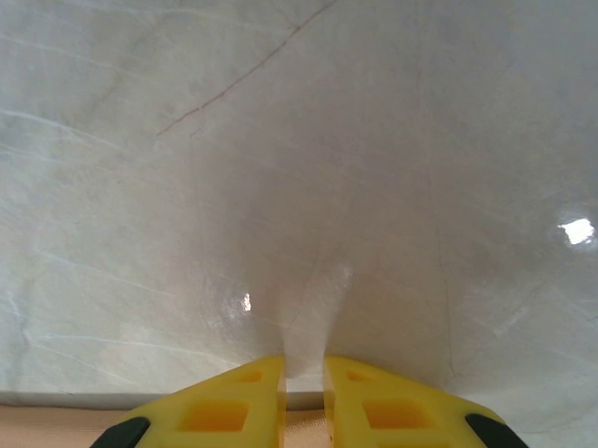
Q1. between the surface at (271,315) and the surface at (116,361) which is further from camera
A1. The surface at (116,361).

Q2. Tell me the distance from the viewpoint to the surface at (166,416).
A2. 63 mm.

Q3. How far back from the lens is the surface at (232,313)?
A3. 88 mm.

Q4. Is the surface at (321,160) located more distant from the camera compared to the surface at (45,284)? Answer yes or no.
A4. No.

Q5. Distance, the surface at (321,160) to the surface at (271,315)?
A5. 38 mm.

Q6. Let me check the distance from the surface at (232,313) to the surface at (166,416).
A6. 28 mm.

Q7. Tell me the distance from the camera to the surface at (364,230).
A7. 70 mm.

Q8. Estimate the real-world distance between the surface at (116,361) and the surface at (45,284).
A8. 29 mm.

